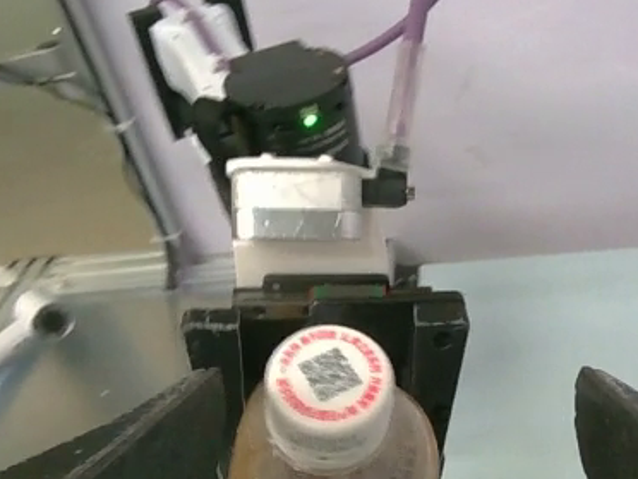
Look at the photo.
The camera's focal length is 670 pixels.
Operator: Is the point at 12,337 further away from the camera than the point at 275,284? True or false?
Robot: true
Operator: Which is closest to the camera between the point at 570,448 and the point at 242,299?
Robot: the point at 242,299
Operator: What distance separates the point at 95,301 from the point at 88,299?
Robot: 1.3 cm
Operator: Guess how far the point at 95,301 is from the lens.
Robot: 93.6 cm
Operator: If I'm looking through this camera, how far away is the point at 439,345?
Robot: 25.7 cm
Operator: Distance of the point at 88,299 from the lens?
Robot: 94.3 cm
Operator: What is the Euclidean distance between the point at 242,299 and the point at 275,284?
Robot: 1.4 cm
